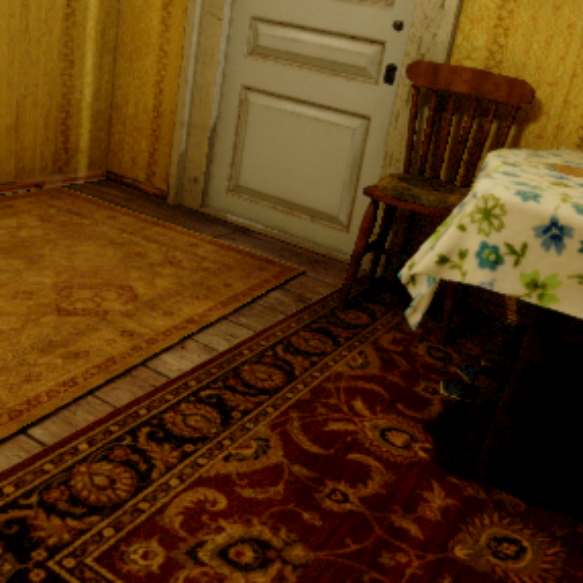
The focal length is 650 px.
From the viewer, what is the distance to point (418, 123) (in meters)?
3.01

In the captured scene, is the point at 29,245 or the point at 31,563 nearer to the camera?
the point at 31,563

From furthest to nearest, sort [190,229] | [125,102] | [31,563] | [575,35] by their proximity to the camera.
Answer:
[125,102]
[190,229]
[575,35]
[31,563]

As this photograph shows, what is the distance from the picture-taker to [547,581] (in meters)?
1.60

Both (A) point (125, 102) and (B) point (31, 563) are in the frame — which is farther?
(A) point (125, 102)

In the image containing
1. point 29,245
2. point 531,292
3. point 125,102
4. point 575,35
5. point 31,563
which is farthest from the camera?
point 125,102

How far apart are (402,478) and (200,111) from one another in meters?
2.56

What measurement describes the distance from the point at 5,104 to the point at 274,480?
2669mm

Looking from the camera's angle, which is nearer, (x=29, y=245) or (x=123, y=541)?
(x=123, y=541)

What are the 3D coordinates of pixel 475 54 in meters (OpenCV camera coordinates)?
(0.84, -1.09, 2.84)

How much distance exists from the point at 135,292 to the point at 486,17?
1939 millimetres

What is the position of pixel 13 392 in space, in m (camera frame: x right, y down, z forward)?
(-0.80, 0.28, 1.98)

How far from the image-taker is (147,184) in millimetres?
4078

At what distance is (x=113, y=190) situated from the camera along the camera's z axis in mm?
4044

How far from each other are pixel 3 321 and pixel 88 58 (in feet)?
6.79

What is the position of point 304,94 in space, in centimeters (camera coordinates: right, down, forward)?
(8, -106, 341)

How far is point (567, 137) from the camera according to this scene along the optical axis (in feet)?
8.98

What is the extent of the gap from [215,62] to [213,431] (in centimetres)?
236

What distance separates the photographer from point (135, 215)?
11.9 ft

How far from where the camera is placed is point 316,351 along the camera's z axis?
250 cm

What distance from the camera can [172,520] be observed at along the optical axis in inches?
63.4

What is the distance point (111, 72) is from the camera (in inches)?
156

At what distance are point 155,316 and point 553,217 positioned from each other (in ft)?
5.13
